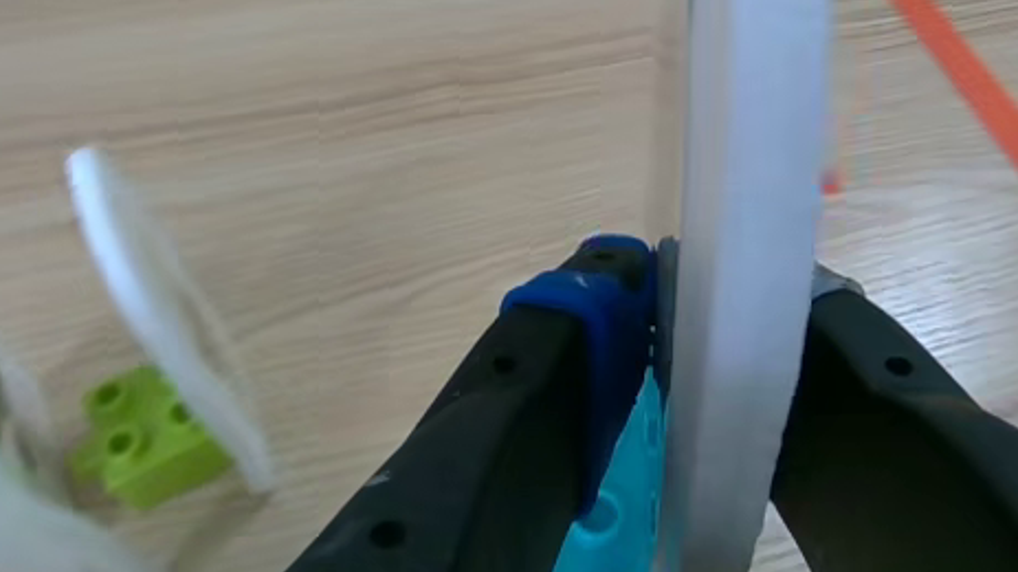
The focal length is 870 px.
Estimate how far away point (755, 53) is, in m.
0.078
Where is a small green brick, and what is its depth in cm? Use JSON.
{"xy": [157, 434], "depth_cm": 21.4}
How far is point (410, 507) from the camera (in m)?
0.088
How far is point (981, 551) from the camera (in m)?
0.091
